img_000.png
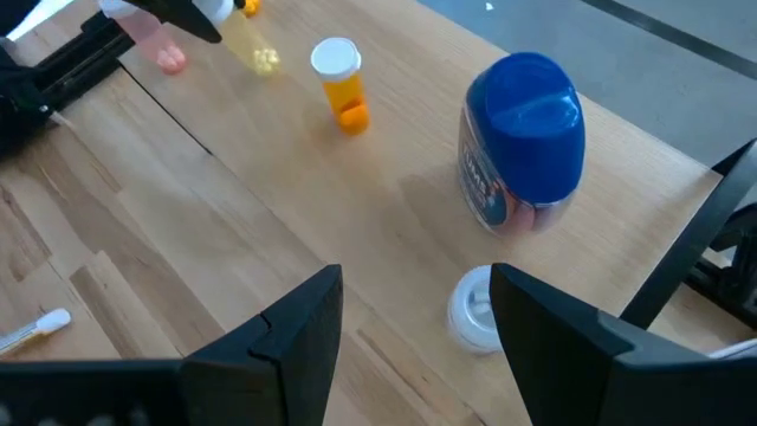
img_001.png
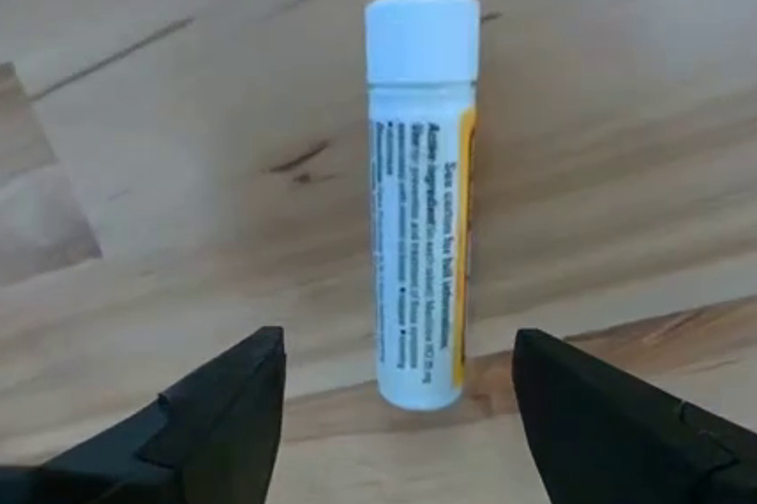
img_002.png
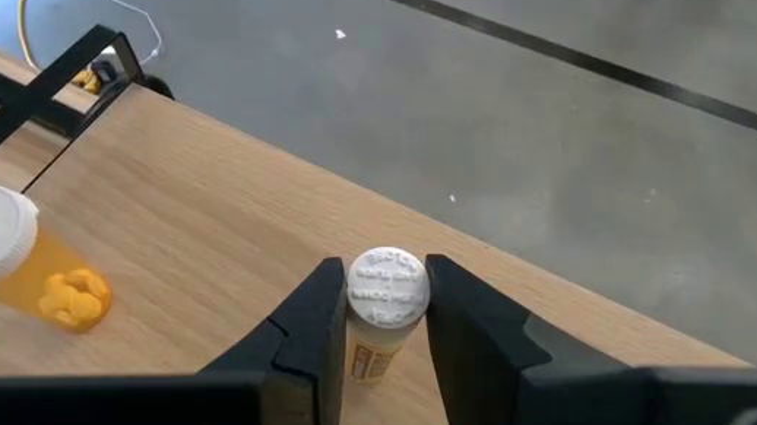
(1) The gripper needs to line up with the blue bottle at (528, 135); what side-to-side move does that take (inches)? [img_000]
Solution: 1.7 inches right
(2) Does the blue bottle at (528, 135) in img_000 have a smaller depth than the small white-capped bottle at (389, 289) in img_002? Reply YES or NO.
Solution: NO
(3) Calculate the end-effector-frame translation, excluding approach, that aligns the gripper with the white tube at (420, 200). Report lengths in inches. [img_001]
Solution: 0.0 inches right and 1.2 inches up
